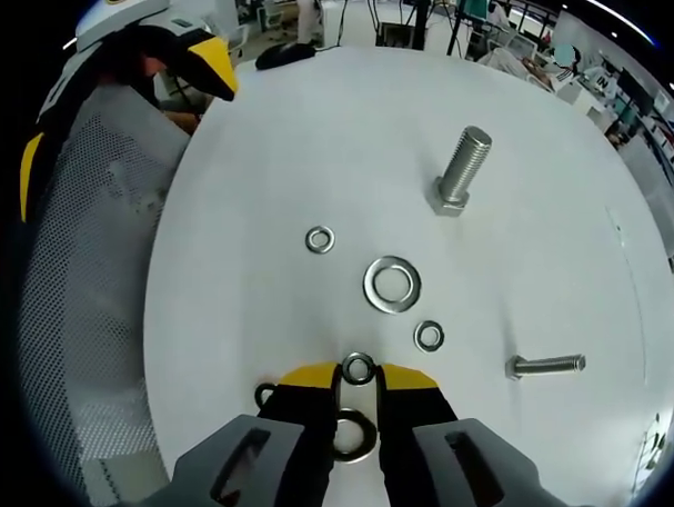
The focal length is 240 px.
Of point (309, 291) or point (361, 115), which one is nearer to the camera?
point (309, 291)

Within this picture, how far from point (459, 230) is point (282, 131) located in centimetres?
18.1

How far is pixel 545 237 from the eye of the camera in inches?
5.72

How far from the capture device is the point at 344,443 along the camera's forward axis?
0.320 feet

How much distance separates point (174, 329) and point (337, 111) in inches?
9.60

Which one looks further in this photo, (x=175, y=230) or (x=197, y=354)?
(x=175, y=230)

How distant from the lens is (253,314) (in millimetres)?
132

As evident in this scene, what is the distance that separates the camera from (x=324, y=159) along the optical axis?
7.17 inches

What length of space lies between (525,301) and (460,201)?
0.285ft

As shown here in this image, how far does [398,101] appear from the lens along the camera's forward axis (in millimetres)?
225

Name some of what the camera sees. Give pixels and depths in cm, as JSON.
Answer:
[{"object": "small washer", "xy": [360, 368], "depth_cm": 11.6}, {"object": "large washer", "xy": [393, 285], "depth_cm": 13.5}, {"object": "large bolt", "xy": [462, 170], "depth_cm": 12.3}]

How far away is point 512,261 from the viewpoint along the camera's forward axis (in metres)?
0.14

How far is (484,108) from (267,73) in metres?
0.33

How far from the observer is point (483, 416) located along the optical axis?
3.78 inches

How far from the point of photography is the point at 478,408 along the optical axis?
9.9 centimetres

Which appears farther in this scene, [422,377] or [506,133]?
[506,133]

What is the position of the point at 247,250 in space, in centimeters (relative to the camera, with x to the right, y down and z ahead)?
(-6.0, -0.2, 15.0)

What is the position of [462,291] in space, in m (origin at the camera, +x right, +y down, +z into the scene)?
(0.078, 0.024, 0.131)
